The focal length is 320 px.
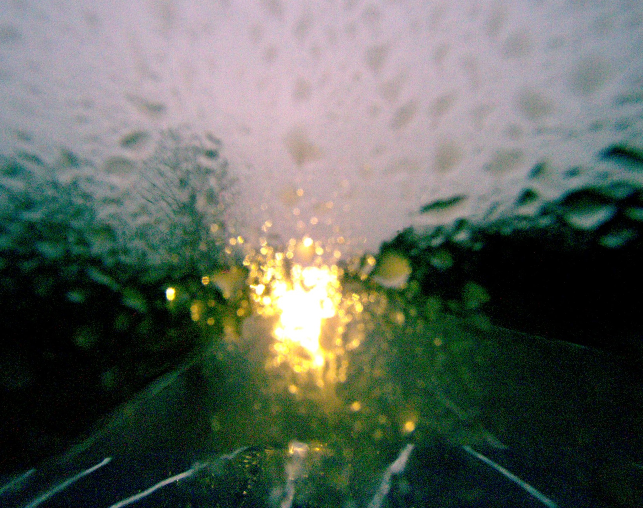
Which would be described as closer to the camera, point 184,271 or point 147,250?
point 184,271

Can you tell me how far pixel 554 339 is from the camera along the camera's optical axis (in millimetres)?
8326

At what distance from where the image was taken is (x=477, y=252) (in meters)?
22.4

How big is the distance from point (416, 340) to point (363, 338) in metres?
1.38

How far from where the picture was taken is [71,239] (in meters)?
41.8

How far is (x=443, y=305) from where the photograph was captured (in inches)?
777

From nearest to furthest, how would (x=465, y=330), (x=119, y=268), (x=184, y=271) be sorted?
(x=465, y=330), (x=184, y=271), (x=119, y=268)

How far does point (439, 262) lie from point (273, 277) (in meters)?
38.7

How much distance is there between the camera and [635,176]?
13.3 metres

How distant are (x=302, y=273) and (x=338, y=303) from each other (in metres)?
3.10

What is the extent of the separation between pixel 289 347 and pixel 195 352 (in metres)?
2.29

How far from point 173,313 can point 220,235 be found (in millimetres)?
12249

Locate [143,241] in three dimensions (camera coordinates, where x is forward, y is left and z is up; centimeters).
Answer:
(6992, 3948, 267)

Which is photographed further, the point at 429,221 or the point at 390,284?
the point at 390,284

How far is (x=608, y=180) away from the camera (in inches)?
544

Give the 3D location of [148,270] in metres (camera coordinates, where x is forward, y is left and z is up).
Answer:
(71.18, 39.47, -3.77)

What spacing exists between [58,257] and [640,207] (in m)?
64.7

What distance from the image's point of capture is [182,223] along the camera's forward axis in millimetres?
27085

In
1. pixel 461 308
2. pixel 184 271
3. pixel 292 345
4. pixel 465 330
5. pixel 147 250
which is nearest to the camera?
pixel 292 345

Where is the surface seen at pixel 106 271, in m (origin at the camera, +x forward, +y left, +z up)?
(62.98, 43.76, -3.64)

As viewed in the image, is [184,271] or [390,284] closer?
[184,271]

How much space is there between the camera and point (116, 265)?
6421cm

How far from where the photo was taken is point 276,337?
9139 mm
